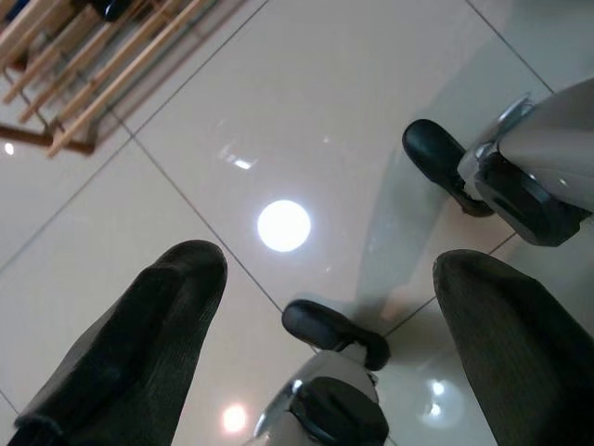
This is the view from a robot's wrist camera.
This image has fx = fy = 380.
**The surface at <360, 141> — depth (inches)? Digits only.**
25.3

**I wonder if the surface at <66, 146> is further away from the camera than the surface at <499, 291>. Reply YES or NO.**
YES

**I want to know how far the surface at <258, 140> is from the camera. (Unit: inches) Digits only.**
26.0

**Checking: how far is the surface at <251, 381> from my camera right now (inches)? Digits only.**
27.0

